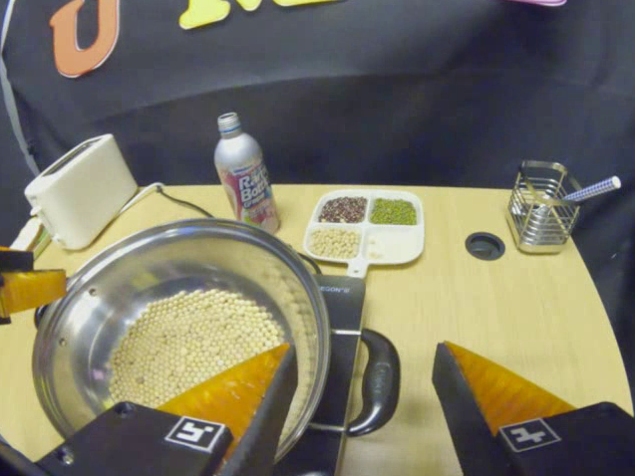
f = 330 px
distance camera to the surface at (276,371) - 121 millimetres.
camera range to the surface at (552,69) - 374 millimetres.
the surface at (521,211) distance from viewpoint - 355 millimetres.
the surface at (384,139)–the surface at (552,69) distance - 364 millimetres.
camera range to the surface at (384,139) - 575 millimetres.
the surface at (159,43) depth estimate - 497 millimetres.
depth at the surface at (610,263) - 607 millimetres.
